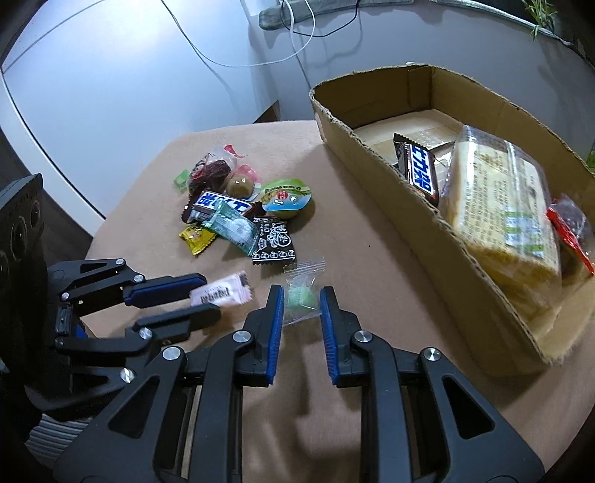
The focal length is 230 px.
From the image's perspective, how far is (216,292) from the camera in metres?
0.135

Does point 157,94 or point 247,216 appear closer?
point 247,216

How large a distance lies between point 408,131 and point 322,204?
124 mm

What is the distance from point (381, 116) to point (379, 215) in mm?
137

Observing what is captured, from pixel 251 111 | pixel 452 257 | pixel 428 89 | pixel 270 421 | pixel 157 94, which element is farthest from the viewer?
pixel 251 111

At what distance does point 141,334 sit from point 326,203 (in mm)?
157

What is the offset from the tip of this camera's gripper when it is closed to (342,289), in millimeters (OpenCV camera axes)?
(26, -3, 7)

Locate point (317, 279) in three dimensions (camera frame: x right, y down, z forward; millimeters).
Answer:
(11, 28, 140)

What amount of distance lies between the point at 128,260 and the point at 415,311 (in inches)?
11.14

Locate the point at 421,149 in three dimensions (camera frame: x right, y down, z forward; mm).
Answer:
(98, -68, 156)

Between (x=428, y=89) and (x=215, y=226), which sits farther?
(x=428, y=89)

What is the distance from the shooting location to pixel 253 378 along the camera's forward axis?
0.064 metres

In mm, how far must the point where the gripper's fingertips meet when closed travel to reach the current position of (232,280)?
45

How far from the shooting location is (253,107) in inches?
23.21

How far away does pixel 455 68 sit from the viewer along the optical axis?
34.7cm

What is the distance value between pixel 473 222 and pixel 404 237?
5.2cm

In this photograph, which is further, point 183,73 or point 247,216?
point 183,73

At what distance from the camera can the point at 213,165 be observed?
204 mm

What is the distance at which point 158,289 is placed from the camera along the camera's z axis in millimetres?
124

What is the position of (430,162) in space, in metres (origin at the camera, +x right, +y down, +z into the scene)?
(0.100, -0.054, 0.147)

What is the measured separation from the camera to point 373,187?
0.476 feet

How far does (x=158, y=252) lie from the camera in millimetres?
202

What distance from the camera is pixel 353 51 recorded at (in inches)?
17.55

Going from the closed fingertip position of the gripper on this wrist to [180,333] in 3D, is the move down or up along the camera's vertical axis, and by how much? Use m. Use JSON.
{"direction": "down", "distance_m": 0.018}

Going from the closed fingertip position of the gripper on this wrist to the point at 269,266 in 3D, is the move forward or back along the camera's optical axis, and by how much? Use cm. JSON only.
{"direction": "forward", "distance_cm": 3.2}

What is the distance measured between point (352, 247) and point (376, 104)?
0.168 meters

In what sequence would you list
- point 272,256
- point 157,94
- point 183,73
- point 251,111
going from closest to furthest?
point 272,256
point 157,94
point 183,73
point 251,111
